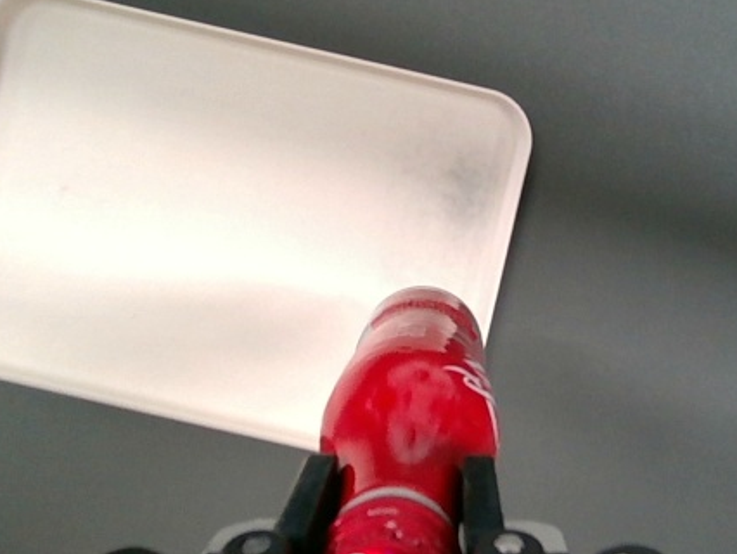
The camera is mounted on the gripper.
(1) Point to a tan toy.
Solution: I can't see the tan toy here.
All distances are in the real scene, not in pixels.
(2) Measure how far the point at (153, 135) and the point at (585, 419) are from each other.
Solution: approx 36cm
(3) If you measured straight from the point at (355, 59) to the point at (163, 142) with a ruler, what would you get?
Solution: About 15cm apart.
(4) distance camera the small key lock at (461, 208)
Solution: I don't see the small key lock anywhere in the frame.
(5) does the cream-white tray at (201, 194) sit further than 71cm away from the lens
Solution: no
